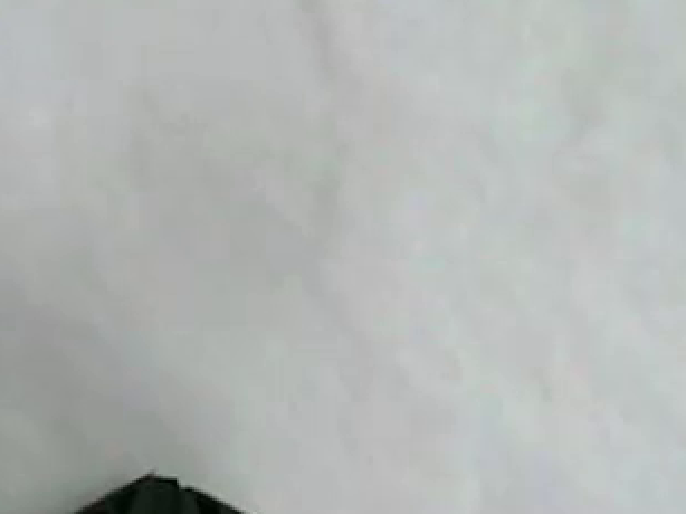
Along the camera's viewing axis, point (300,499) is 0.126 m out.
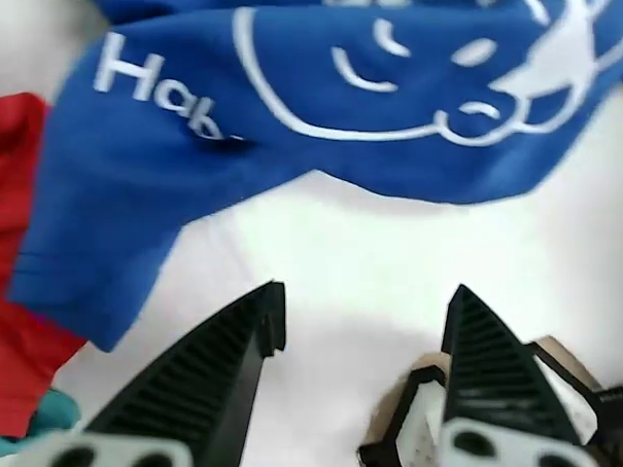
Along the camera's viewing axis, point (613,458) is 0.282 m out.
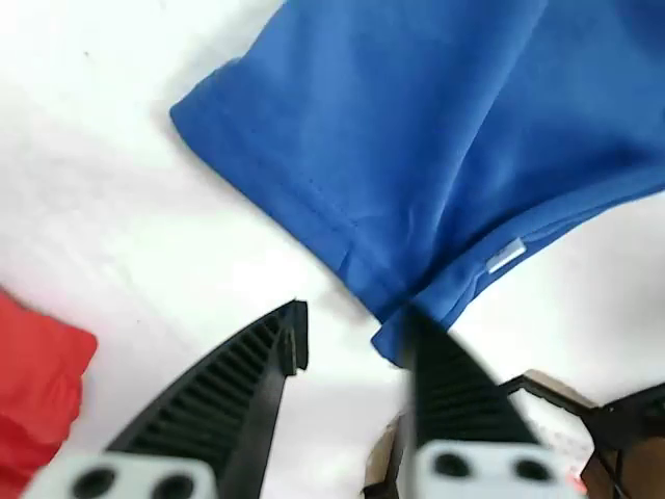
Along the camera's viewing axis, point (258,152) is 0.171 m out.
